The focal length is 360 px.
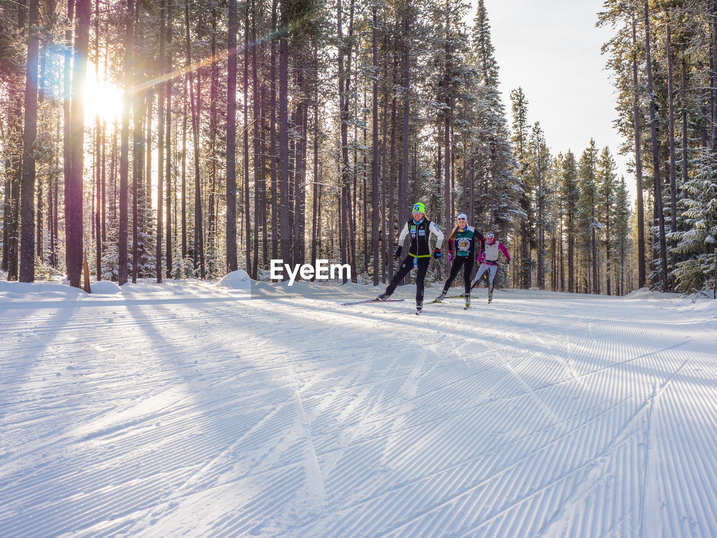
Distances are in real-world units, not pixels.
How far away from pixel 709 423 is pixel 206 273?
29792 millimetres

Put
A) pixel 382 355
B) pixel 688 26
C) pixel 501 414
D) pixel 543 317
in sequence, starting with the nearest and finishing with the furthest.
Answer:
1. pixel 501 414
2. pixel 382 355
3. pixel 543 317
4. pixel 688 26

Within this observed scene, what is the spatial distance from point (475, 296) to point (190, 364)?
14.1 m

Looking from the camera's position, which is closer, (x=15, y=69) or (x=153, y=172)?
(x=15, y=69)

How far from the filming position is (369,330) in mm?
6359

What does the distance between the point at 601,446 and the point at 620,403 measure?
102cm

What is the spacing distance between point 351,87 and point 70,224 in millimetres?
17407

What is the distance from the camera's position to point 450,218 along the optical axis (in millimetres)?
27406

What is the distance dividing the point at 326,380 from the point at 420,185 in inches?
1237

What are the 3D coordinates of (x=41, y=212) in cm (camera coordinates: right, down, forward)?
(-2692, -479, 3102)

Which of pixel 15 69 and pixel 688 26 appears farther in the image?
pixel 688 26

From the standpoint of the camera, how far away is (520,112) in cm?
3759

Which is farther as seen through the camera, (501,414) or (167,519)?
(501,414)

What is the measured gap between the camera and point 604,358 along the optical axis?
4645 millimetres

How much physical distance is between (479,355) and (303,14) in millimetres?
15575

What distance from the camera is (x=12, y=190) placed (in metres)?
21.3

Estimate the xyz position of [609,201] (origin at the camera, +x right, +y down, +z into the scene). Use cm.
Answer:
(3274, -882, 4766)

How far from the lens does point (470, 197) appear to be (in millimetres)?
26844

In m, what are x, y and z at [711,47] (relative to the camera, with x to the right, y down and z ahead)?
(16.49, -10.36, 17.06)

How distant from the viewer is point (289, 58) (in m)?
18.4

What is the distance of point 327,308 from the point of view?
9.51 metres

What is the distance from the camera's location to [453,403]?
3121 millimetres

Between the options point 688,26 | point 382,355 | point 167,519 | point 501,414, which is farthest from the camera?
point 688,26
